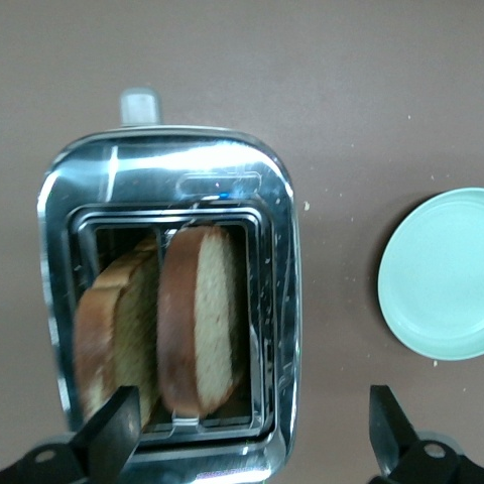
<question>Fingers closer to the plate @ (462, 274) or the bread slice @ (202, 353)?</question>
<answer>The bread slice.</answer>
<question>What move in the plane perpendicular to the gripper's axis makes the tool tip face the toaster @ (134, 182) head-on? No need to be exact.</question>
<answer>7cm left, 9cm up.</answer>
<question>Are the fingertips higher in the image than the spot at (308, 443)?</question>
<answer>Yes.</answer>
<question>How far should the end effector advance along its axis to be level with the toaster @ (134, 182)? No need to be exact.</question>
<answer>Around 6cm.</answer>
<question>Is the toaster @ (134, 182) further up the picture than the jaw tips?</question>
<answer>Yes.</answer>
